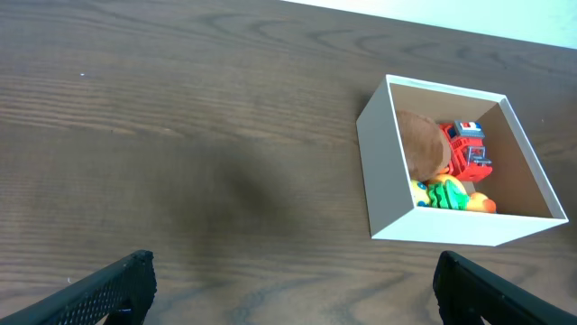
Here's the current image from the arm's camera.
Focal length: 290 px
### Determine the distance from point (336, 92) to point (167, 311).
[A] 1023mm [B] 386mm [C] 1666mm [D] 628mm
B

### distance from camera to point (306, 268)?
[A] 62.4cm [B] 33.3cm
B

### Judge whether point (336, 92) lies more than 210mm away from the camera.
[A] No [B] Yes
B

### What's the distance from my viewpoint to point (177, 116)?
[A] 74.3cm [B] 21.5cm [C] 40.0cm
C

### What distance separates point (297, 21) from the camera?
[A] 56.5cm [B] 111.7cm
A

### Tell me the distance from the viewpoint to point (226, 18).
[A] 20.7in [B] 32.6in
A

